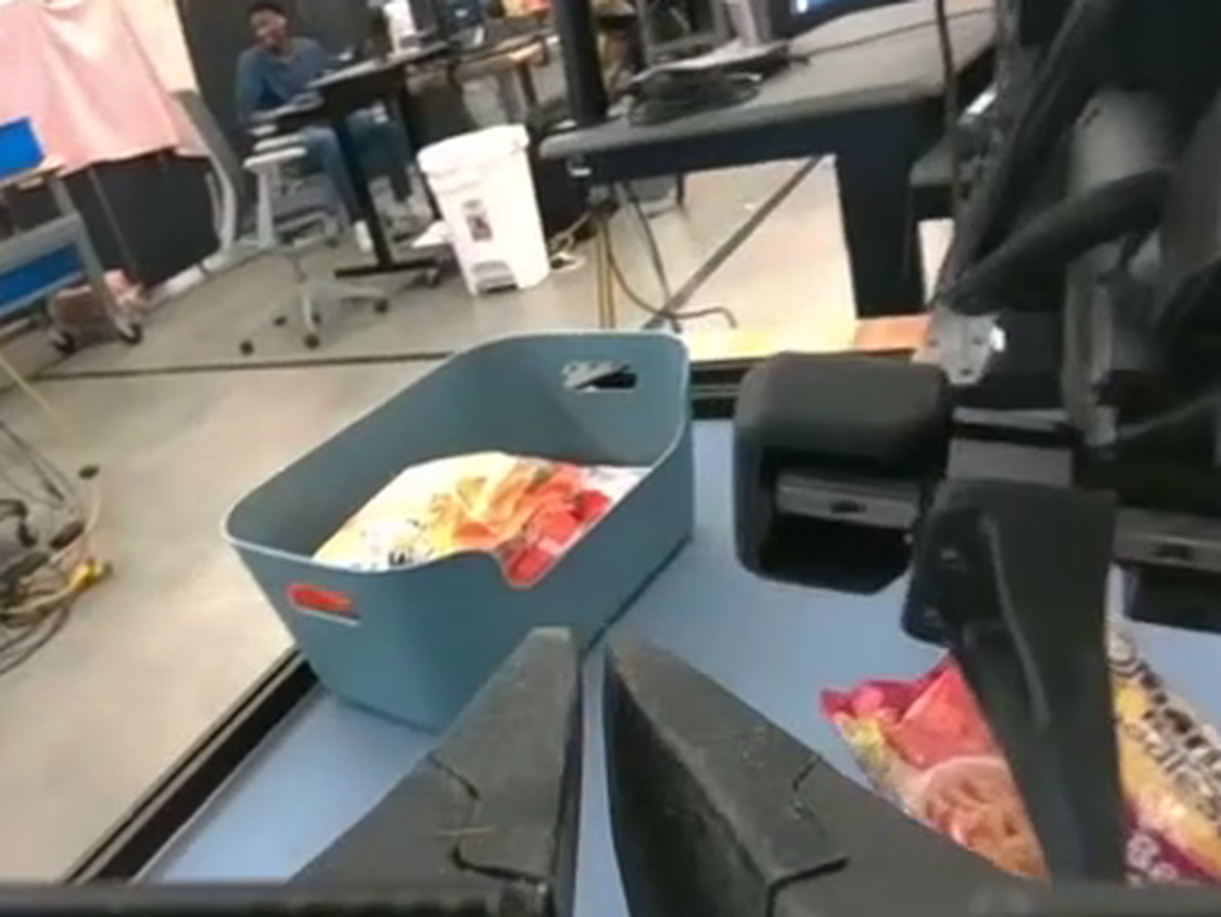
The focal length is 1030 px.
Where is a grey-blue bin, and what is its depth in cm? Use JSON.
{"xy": [434, 621], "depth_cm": 49.3}
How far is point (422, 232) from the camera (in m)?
4.816
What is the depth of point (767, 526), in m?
0.220
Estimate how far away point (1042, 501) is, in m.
0.179
